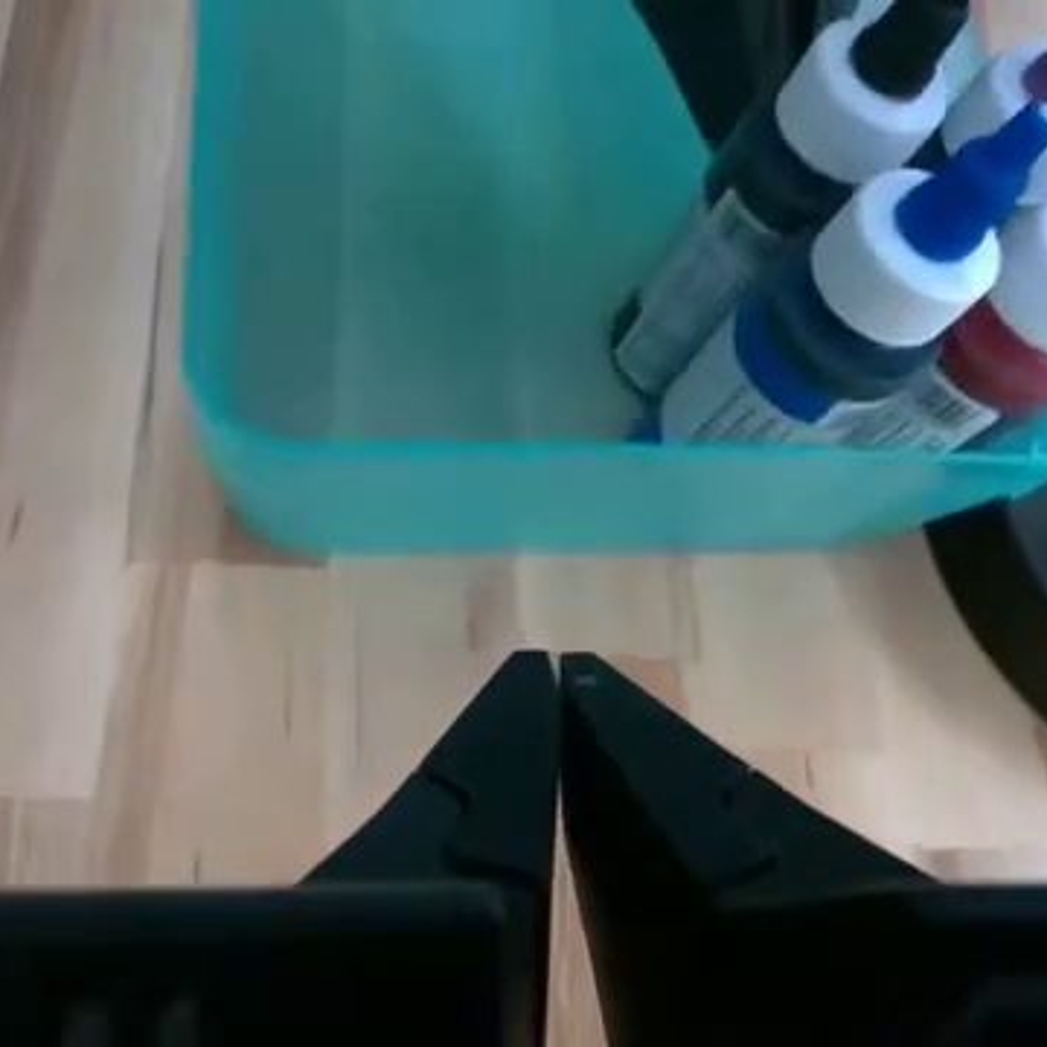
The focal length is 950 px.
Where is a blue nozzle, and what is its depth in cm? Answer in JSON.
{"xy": [964, 202], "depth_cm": 14.4}
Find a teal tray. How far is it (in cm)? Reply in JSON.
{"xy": [446, 146], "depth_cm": 26.5}
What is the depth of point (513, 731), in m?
0.082
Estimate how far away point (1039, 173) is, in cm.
16.4
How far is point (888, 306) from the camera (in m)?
0.152
